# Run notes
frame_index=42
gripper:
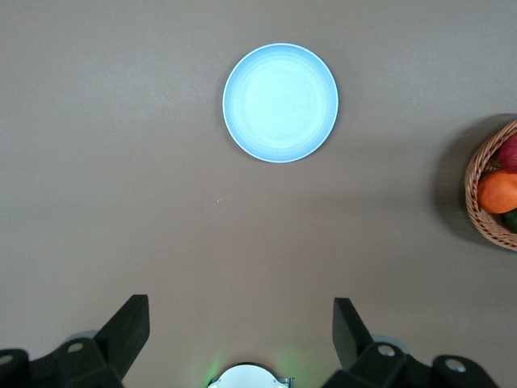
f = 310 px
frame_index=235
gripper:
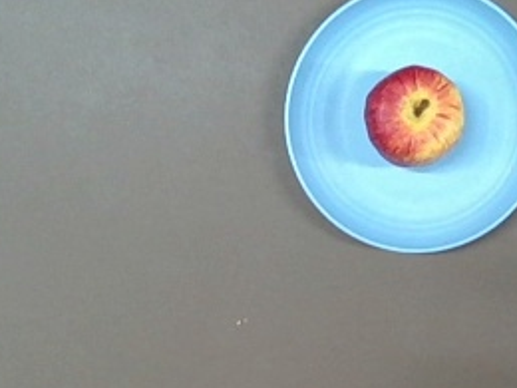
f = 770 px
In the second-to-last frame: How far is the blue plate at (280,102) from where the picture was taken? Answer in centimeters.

The camera is separated from the blue plate at (280,102) by 55.5 cm.

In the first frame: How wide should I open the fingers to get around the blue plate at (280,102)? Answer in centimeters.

The span of the blue plate at (280,102) from edge to edge is 20.0 cm.

